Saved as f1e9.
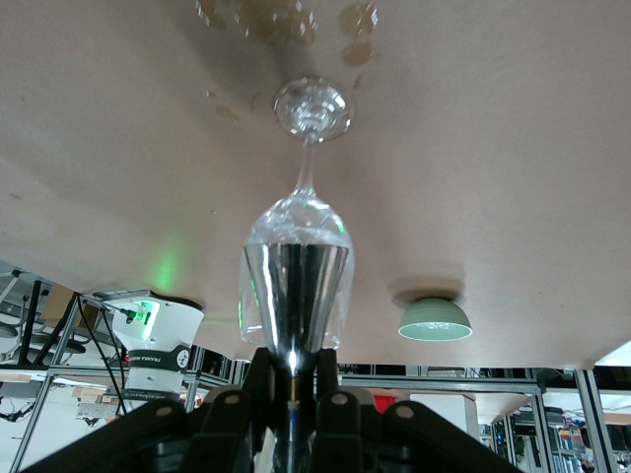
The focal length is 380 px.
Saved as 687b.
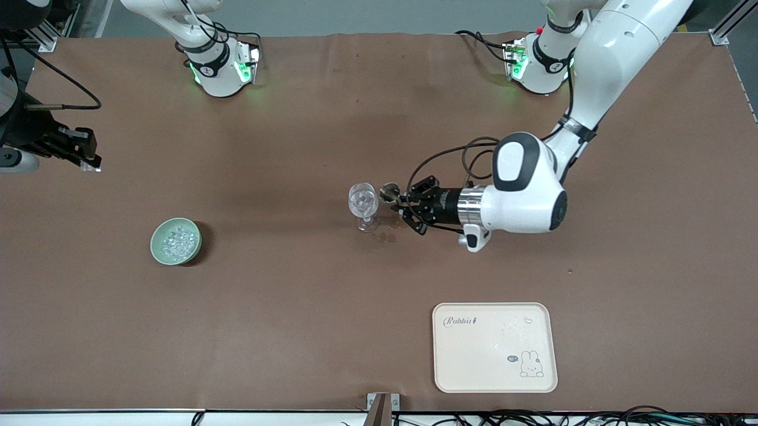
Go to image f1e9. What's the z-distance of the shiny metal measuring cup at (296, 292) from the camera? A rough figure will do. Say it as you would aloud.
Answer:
fourteen centimetres
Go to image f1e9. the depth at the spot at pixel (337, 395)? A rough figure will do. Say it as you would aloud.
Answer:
twelve centimetres
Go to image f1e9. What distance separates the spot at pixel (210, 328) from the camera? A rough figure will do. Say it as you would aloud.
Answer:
one hundred five centimetres
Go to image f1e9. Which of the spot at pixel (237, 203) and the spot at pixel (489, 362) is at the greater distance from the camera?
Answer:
the spot at pixel (489, 362)
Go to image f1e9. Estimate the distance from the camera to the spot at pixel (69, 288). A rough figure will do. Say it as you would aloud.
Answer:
eighty-two centimetres
